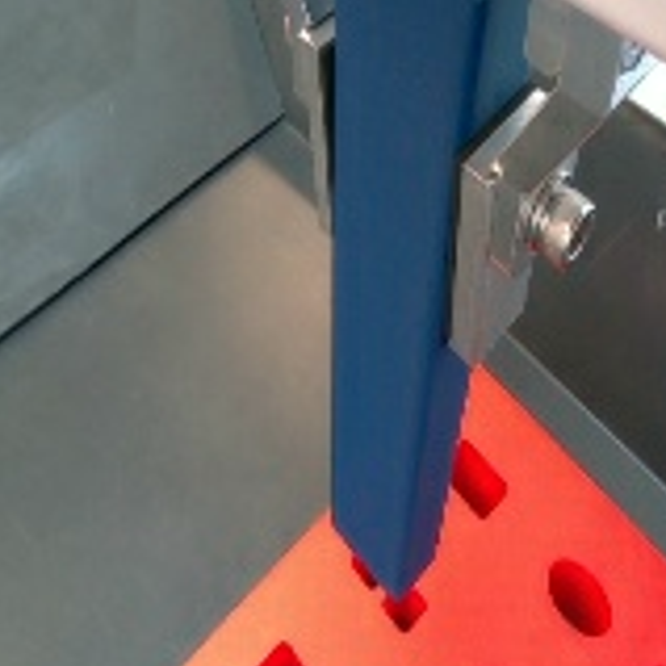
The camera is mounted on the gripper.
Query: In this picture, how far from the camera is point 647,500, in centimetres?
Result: 41
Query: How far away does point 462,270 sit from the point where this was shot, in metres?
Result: 0.13
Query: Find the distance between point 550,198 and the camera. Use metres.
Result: 0.11
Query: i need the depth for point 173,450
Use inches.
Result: 17
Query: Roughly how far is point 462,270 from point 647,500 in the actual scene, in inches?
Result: 14
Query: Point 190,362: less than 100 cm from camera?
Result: yes
